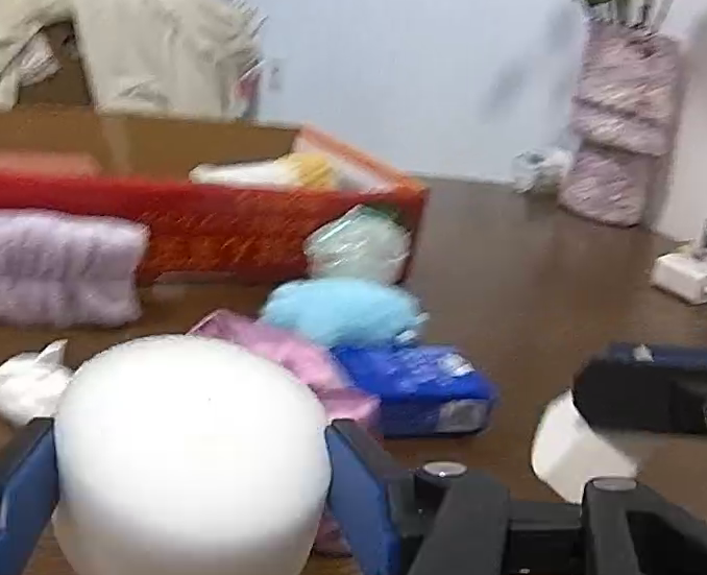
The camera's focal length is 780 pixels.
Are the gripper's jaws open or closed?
The gripper is open, with its jaws spread on either side of a white rounded object.

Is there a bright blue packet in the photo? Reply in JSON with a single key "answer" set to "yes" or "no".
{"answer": "yes"}

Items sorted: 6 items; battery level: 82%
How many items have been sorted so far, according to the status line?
6 items

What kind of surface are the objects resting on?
A dark brown tabletop

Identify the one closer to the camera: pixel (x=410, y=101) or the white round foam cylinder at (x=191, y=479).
It looks like the white round foam cylinder at (x=191, y=479) is nearer.

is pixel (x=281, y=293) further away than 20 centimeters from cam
Yes.

